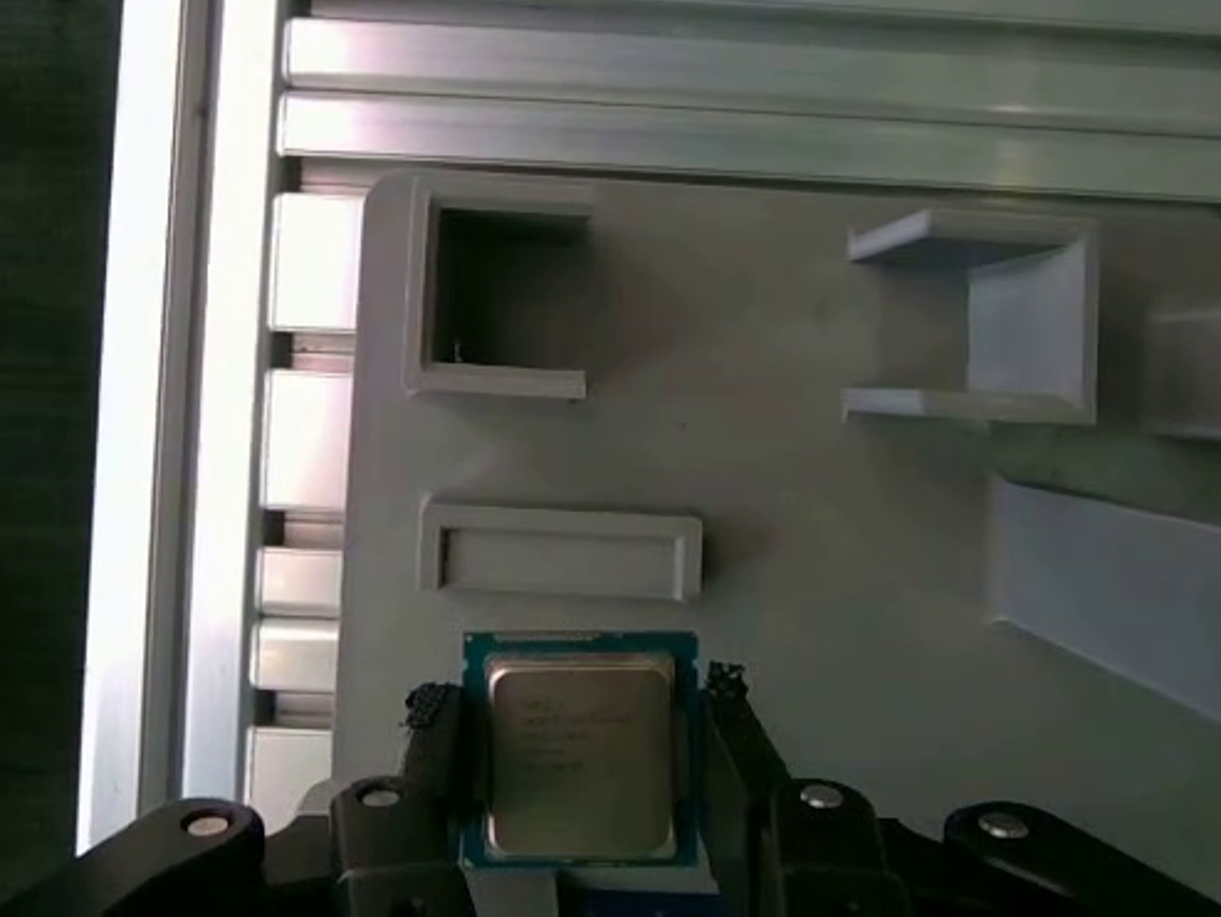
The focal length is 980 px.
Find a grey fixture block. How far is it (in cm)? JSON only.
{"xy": [1026, 273], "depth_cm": 19.5}
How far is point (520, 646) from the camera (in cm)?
15.5
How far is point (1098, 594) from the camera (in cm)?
18.0
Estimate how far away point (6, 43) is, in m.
1.09
